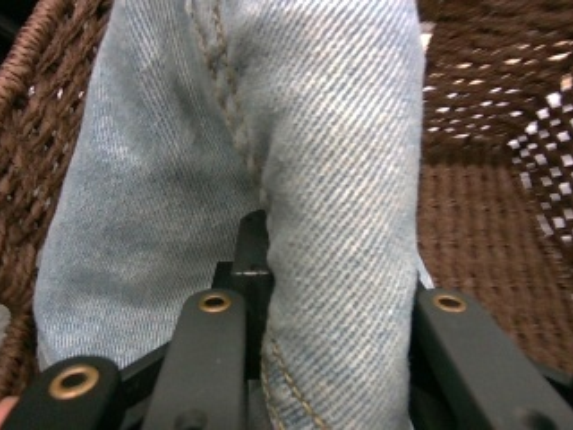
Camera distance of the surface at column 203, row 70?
84 mm

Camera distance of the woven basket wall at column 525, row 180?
252 mm

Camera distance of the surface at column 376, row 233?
65 mm

